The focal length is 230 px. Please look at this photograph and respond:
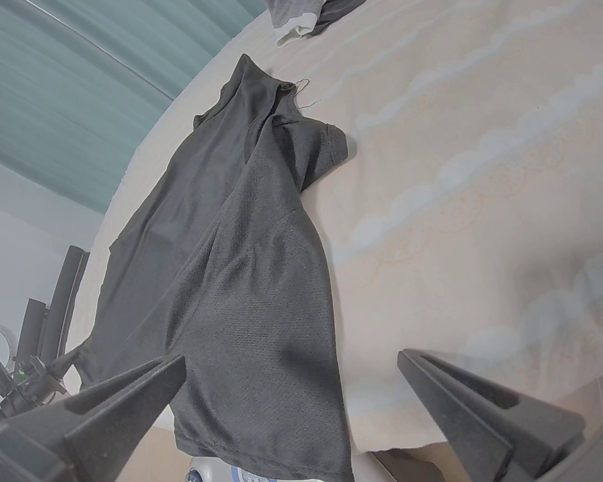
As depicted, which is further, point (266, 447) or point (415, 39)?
point (415, 39)

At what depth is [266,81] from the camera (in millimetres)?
280

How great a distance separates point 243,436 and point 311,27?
0.464 m

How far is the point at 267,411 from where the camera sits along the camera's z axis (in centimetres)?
11.5

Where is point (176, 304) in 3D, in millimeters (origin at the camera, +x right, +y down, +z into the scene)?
(-111, 57, 189)

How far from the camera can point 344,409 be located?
0.323 feet

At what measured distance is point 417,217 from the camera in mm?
111

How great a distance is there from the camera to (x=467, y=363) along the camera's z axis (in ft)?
0.254

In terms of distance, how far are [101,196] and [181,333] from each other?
2666mm

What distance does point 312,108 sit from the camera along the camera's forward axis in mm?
206

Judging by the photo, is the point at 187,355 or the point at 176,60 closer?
the point at 187,355

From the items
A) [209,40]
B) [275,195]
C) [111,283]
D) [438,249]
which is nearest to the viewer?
[438,249]

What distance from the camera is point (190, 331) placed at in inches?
7.01

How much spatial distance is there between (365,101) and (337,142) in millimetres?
46

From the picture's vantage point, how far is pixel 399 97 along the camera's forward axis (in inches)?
5.80

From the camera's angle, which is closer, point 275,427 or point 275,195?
point 275,427

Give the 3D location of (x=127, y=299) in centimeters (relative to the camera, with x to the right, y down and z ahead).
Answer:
(-26.6, 9.1, 29.9)

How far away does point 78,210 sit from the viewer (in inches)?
71.55

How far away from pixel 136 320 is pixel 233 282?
0.658ft

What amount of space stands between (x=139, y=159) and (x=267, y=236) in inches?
43.42

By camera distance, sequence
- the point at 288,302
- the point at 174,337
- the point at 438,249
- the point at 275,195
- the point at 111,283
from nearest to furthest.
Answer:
1. the point at 438,249
2. the point at 288,302
3. the point at 275,195
4. the point at 174,337
5. the point at 111,283

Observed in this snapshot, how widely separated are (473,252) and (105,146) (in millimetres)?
2370

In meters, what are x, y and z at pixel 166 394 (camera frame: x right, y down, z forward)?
(-0.052, 0.060, 0.073)
